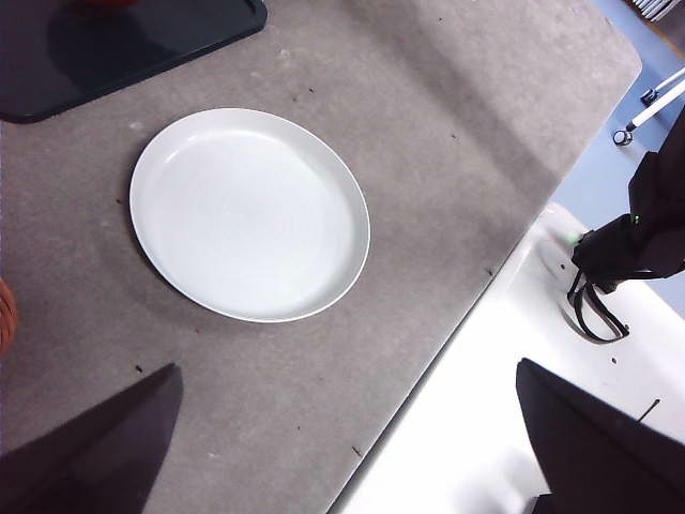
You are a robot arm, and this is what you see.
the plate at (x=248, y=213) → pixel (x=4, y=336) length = 18.9 cm
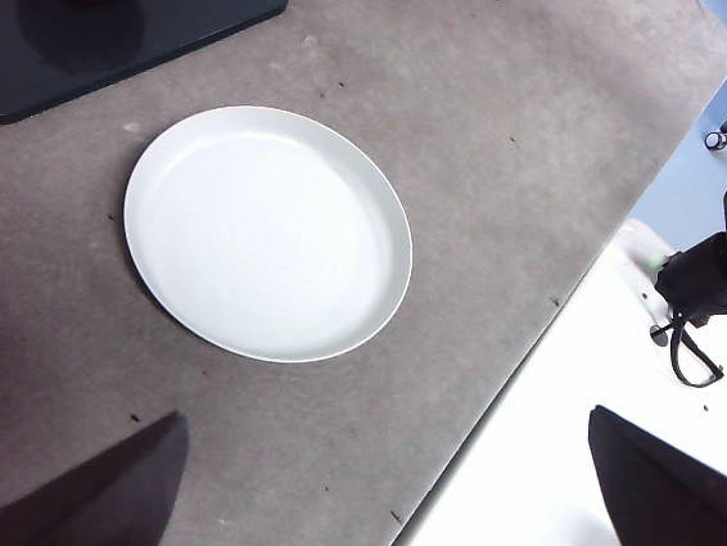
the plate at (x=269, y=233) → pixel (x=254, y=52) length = 16.2 cm
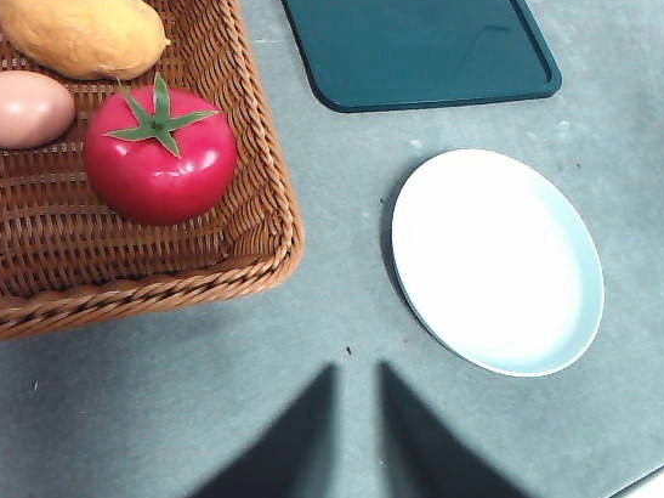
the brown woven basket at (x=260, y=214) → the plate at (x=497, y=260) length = 20.4 cm
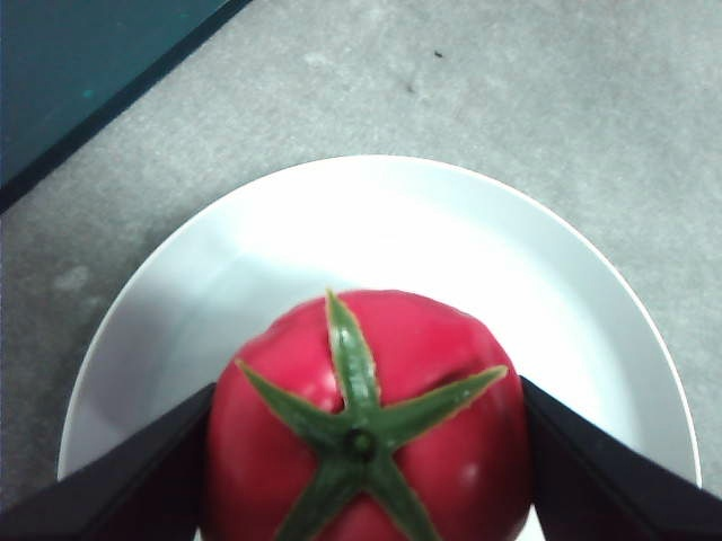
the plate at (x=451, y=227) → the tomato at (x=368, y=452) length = 10.9 cm
